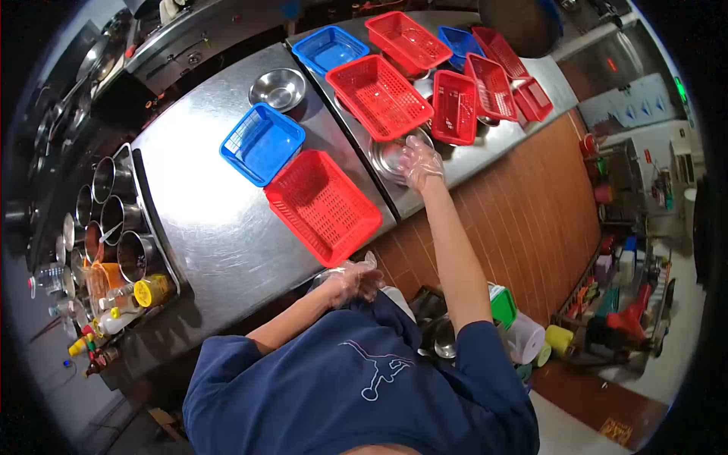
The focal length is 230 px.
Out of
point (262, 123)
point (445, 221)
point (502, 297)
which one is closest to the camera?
point (445, 221)

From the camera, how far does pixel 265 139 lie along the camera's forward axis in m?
0.56

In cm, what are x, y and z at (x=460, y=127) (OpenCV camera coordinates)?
(34.1, -35.4, 67.9)

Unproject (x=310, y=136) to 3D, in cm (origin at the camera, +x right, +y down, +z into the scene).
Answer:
(-14.8, -29.0, 65.4)

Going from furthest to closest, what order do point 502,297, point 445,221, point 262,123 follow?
point 502,297
point 262,123
point 445,221

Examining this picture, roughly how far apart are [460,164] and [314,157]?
474 millimetres

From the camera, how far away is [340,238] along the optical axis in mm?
635

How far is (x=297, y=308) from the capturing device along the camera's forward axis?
432mm

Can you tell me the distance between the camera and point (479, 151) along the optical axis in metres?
0.71

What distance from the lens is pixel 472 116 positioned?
616 mm

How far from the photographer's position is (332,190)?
2.071 ft

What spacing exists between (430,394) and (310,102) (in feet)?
2.46

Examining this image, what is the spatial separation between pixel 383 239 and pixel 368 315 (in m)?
1.03

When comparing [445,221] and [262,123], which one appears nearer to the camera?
[445,221]

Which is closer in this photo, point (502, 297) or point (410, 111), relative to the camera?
point (410, 111)

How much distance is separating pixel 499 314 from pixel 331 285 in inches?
47.77

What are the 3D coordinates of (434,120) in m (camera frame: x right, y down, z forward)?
(0.218, -0.323, 0.594)

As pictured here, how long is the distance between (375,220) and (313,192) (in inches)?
7.42

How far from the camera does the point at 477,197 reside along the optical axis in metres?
1.71

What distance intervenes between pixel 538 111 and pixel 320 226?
1.18 m

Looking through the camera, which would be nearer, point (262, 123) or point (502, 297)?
point (262, 123)

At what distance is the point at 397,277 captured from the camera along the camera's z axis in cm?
151.3

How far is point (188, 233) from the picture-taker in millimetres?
562
